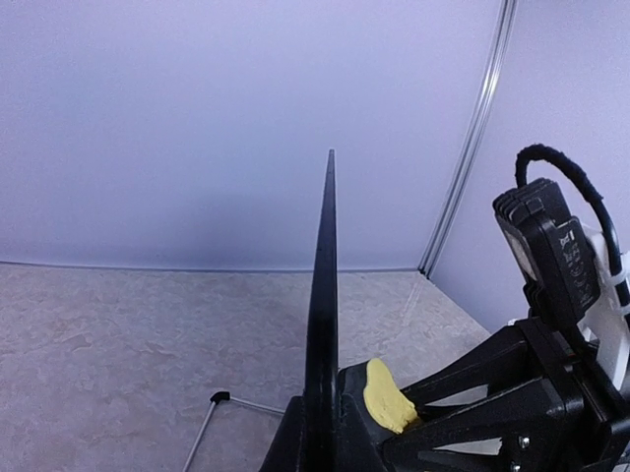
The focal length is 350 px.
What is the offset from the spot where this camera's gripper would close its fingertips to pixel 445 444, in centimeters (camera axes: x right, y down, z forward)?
(5.4, 3.8, 2.9)

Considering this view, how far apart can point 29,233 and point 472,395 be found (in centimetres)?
69.5

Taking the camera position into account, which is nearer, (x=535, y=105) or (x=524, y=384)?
(x=524, y=384)

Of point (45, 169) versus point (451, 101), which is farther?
point (451, 101)

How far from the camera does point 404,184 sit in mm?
807

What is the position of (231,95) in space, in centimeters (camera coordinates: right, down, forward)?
(-14.6, -24.4, 55.7)

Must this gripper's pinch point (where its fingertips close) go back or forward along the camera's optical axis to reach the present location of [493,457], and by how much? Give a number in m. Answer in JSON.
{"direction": "forward", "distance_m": 0.035}

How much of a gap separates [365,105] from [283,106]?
17.7 centimetres

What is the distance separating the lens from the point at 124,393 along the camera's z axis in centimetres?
34.1

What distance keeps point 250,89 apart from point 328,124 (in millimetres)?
171

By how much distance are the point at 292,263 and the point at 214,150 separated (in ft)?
0.999

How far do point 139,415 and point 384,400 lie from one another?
319 millimetres

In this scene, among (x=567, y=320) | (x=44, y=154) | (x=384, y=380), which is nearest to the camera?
(x=567, y=320)

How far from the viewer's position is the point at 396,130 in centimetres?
73.0

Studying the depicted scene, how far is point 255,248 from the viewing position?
27.88 inches

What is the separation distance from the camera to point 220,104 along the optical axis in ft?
1.823

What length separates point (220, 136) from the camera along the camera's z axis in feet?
1.904

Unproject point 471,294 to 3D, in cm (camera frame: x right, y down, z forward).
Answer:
(40.6, 15.1, 84.2)

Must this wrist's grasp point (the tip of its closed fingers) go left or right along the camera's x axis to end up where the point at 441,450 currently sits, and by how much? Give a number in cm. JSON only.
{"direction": "right", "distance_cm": 5.8}

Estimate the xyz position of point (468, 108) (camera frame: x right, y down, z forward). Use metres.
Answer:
(0.390, -0.329, 0.793)

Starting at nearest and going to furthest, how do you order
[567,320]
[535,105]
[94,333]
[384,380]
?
[567,320] < [384,380] < [94,333] < [535,105]

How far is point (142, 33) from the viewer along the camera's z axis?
1.457 feet

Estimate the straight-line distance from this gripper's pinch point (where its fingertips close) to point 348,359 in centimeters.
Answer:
45.2

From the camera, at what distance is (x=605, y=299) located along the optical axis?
0.315ft

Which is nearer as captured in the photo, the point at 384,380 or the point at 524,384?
the point at 524,384

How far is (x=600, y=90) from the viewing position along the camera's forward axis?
517mm

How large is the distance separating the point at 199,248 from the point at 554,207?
63.7 centimetres
